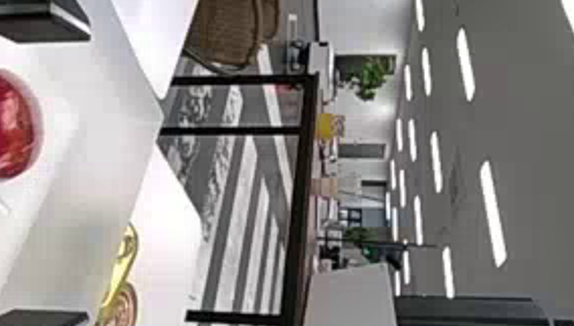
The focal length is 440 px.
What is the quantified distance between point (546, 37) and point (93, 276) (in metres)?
4.280

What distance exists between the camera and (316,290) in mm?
1321

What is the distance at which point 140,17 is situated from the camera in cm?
80.9

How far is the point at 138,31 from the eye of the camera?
0.795 metres

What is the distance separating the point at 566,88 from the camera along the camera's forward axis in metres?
3.361

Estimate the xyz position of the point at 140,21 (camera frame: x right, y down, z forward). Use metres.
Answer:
(-0.268, -0.259, 0.809)

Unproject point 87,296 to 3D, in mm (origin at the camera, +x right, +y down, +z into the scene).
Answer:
(-147, 99, 320)

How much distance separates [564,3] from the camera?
3.386m

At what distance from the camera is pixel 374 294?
48.10 inches

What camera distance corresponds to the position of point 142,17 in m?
0.818

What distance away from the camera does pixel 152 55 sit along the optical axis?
846 millimetres

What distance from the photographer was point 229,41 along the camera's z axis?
153.2 cm

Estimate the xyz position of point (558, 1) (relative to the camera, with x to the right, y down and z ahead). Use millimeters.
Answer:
(2200, -1310, 3538)
